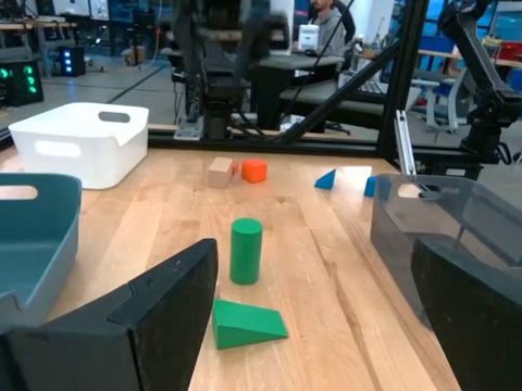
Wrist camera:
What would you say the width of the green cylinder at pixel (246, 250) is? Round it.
About 3 cm.
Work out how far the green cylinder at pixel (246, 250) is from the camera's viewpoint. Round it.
About 33 cm.
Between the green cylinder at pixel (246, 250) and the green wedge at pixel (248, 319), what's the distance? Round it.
About 7 cm.
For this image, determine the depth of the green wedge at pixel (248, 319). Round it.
About 28 cm.
